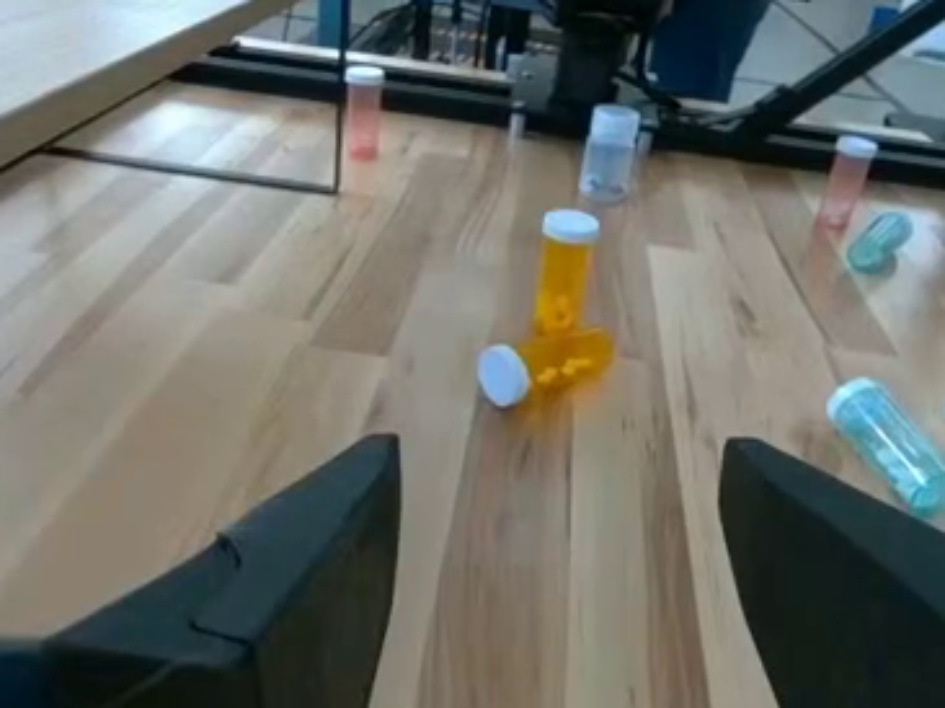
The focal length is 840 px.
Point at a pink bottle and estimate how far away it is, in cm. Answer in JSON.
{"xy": [853, 148], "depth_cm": 58.9}
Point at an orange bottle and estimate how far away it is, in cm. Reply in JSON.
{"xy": [551, 363], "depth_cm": 39.3}
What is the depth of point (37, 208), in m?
0.490
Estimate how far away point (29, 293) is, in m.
0.410
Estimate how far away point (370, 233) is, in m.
0.513
